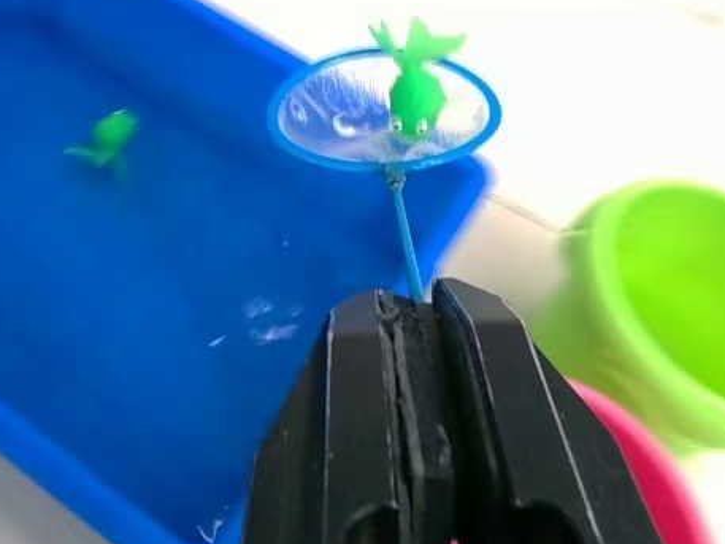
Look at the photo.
At which pixel can you see a green fish, and how far away, in centimeters?
Answer:
(416, 86), 19.3 centimetres
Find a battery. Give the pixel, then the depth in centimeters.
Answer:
There isn't a battery in this view.
Work out how far the spot at pixel (648, 371) is from the camera's viewpoint. (Unit: centimeters) Tell me briefly.
Answer:
Close to 21.7 centimetres.
